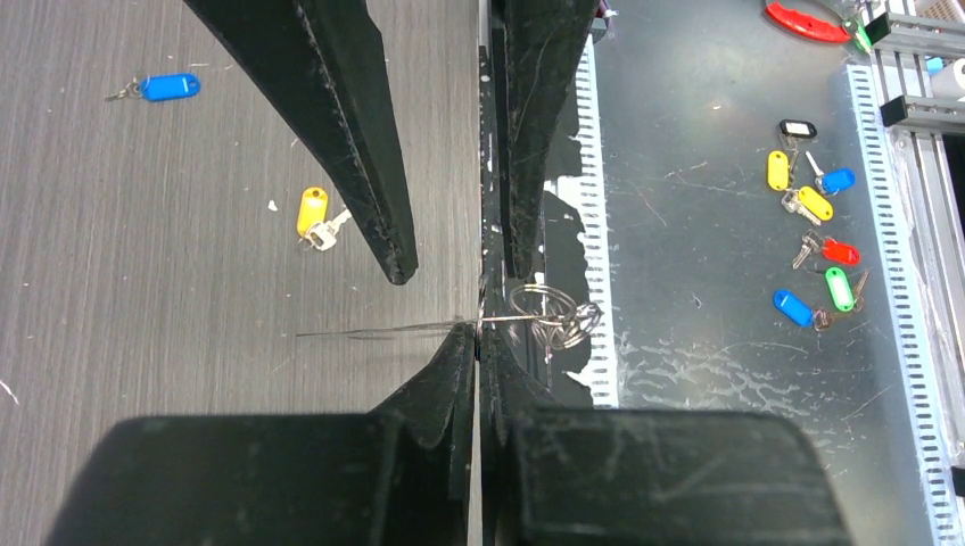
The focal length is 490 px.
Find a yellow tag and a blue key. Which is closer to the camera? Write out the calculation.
Yellow tag: at (313, 207), depth ~ 44.5 cm
Blue key: at (789, 304), depth ~ 51.6 cm
Compare the depths: 44.5 < 51.6
Answer: yellow tag
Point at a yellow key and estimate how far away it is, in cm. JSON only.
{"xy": [778, 165], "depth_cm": 55.1}
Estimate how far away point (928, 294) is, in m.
0.56
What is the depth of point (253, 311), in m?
0.42
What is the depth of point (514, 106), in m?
0.09
